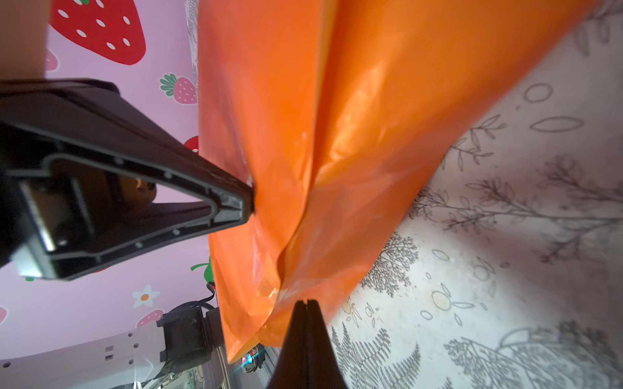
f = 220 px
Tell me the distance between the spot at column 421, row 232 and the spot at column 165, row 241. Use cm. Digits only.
12.6
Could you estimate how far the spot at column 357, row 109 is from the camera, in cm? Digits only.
5.0
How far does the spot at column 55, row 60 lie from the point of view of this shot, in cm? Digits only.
45.8
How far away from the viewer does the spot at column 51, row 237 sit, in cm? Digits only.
8.4
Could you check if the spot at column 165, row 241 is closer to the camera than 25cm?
Yes
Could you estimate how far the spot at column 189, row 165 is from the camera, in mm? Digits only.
89
